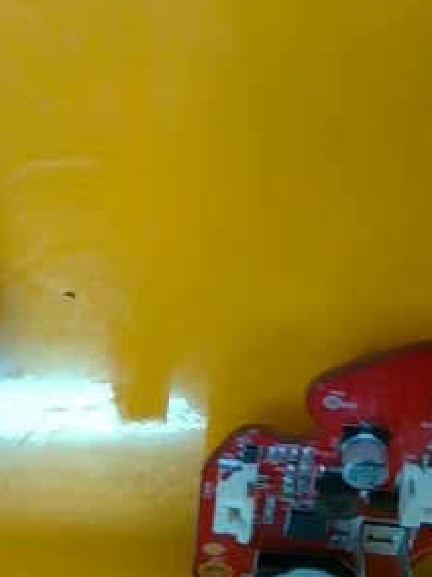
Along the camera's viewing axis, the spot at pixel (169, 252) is 10.9 centimetres out.
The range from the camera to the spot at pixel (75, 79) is 9.9 centimetres.
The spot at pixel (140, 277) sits 11.2 centimetres from the camera.
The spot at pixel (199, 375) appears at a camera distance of 11.9 centimetres.
